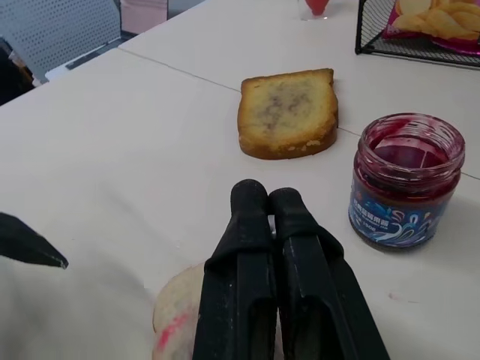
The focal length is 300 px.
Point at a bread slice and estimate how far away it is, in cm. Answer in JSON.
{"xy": [287, 110], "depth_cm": 30.8}
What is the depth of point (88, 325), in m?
0.21
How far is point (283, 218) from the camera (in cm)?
7.9
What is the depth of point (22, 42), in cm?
118.0
